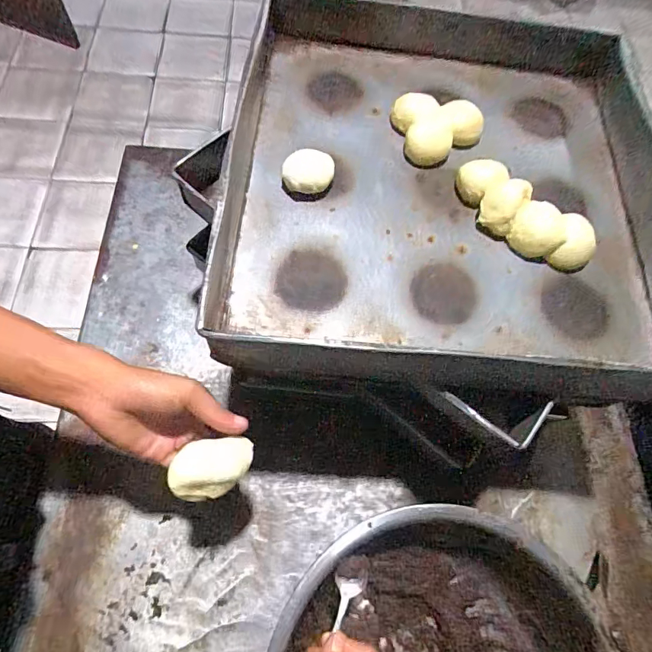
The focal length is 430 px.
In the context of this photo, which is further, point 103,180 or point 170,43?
point 170,43

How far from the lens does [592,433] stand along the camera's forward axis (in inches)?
24.38

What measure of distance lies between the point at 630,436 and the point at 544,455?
14.6cm

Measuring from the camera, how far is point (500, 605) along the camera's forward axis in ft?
1.748

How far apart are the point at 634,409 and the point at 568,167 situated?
375mm

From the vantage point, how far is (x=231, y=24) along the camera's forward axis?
1.910m

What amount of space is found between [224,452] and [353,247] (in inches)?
9.21

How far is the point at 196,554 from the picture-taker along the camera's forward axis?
53.5cm

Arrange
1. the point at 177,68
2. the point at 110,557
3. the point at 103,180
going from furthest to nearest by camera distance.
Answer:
the point at 177,68 > the point at 103,180 > the point at 110,557

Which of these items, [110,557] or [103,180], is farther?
[103,180]

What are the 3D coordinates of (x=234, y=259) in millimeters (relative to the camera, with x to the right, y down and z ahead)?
(-90, -65, 423)

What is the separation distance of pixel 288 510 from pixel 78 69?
7.384ft

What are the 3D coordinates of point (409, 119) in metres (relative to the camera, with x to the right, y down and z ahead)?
(0.095, -0.236, 0.495)

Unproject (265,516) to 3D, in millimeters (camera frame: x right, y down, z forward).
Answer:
(-77, 244, 554)

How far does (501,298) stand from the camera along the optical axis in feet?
1.419

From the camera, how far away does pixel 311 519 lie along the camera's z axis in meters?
0.556

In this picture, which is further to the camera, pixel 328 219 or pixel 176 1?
pixel 176 1

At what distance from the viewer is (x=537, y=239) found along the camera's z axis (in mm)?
442

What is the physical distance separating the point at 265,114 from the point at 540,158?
34.2cm

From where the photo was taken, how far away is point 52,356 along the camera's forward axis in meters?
0.354

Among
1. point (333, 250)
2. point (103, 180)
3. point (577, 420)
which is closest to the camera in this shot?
point (333, 250)

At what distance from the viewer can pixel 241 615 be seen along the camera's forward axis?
1.684 ft

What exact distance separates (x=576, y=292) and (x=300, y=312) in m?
0.280
